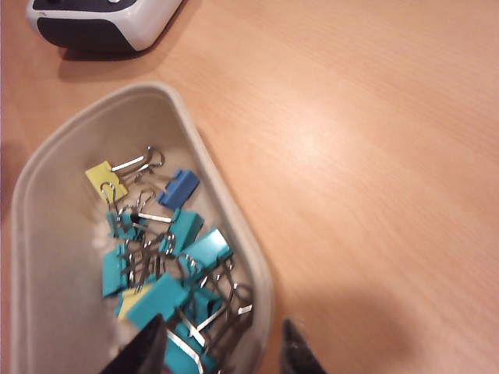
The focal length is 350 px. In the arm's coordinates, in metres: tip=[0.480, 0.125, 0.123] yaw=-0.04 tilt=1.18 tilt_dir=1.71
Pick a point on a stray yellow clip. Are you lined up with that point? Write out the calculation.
Stray yellow clip: pixel (99, 174)
Where the gripper would land if lowered straight down: (306, 364)
Offset right in the image ~ -0.127 m
Offset up in the image ~ 0.115 m
Image right, in the arm's axes = (cos(yaw), sin(yaw)) = (cos(-0.04), sin(-0.04)) = (0.999, -0.040)
Image up, in the arm's axes = (-sin(yaw), cos(yaw)) = (0.040, 0.999)
Move = offset right * image right + offset up * image up = -0.127 * (0.999, -0.040) + 0.115 * (0.040, 0.999) = (-0.122, 0.120) m
New position = tip + move = (0.480, 0.125) + (-0.122, 0.120) = (0.358, 0.245) m
Length of the move = sqrt((-0.122)**2 + 0.120**2) = 0.171 m
Lined up (within 0.02 m)? 0.171 >= 0.02, so no
